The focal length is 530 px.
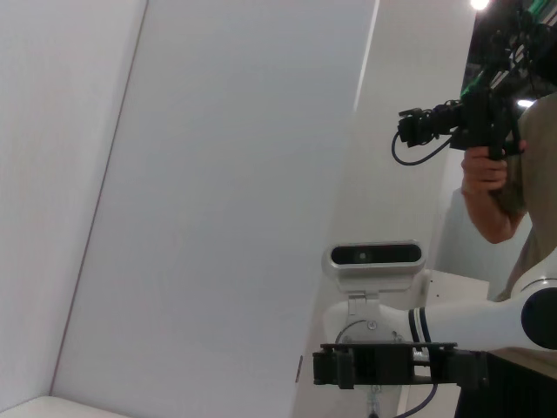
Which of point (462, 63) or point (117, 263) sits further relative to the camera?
point (462, 63)

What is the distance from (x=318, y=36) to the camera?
90.5 cm

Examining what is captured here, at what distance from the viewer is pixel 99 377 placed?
2.806ft

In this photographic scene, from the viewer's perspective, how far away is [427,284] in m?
1.862

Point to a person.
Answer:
(492, 166)

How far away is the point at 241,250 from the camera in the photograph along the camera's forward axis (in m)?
0.866

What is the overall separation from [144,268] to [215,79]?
344mm

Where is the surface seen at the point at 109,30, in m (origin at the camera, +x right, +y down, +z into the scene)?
(-0.260, -0.288, 0.852)

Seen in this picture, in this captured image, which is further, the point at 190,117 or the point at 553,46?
the point at 553,46

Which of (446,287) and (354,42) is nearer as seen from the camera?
(354,42)

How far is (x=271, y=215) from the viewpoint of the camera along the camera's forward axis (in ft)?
2.849

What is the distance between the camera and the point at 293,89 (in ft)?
2.941

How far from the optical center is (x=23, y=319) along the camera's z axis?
750mm

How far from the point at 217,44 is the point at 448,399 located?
4.519ft

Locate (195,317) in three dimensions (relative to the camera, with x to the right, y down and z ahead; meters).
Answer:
(-0.125, 0.171, 0.858)

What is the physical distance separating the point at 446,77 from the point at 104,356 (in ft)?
5.040

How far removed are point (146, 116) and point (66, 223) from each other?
0.231 meters

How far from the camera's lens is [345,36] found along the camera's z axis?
0.899 m
